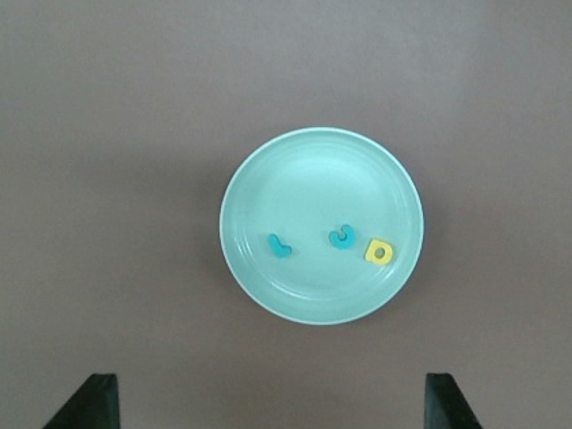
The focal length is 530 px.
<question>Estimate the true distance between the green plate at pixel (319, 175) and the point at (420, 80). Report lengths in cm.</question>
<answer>13.5 centimetres.</answer>
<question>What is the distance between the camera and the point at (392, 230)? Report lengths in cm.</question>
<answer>52.6 centimetres.</answer>
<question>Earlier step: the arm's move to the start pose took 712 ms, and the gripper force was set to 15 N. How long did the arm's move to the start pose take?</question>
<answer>712 ms</answer>
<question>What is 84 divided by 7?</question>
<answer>84 divided by 7 is 12.</answer>
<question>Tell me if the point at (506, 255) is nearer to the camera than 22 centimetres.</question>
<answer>Nope.</answer>
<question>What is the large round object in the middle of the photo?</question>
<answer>A plate</answer>
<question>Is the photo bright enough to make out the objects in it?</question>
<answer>Yes, the lighting is soft and the objects are easy to make out.</answer>
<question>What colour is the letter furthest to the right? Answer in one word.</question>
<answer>Yellow</answer>
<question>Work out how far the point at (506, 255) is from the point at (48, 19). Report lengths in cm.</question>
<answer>51.2 centimetres.</answer>
